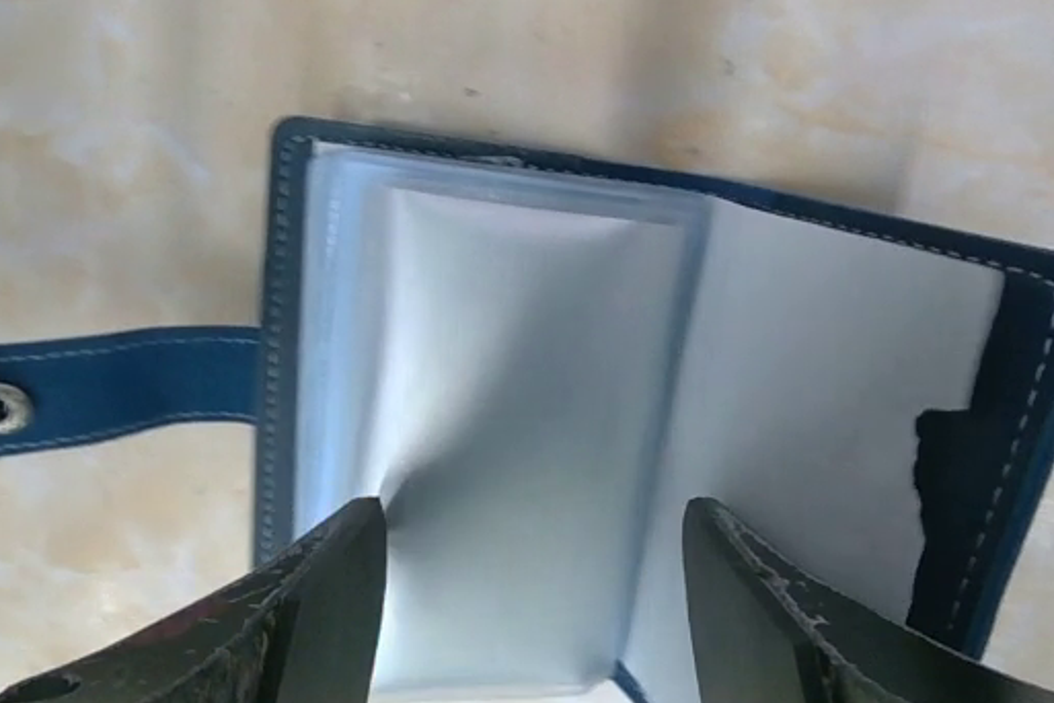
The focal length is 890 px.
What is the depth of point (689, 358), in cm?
15.7
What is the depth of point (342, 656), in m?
0.113
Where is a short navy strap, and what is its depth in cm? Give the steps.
Position in the image: (118, 385)
Endpoints: (108, 335), (118, 435)
Span in pixels = √((118 - 108)² + (435 - 335)²) = 100 px
Physical span ≈ 1.9 cm
Depth = focal length × physical span / span in pixels = 890 × 1.9 / 100 = 16.9 cm
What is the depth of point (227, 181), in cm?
18.9
